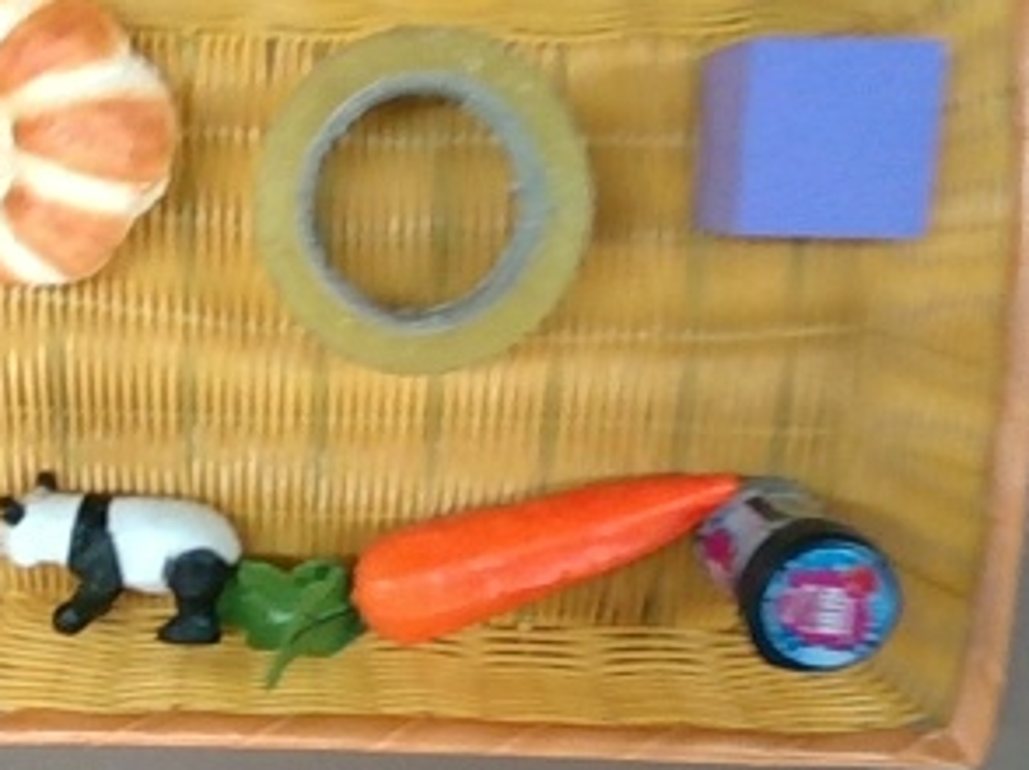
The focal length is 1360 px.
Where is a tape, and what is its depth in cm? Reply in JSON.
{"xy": [467, 68], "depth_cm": 42.9}
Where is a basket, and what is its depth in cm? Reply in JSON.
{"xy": [869, 369], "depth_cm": 49.1}
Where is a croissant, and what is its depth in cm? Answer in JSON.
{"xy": [78, 103], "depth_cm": 43.6}
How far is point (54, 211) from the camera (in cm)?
44.7
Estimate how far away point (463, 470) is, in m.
0.511
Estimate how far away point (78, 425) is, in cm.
50.9
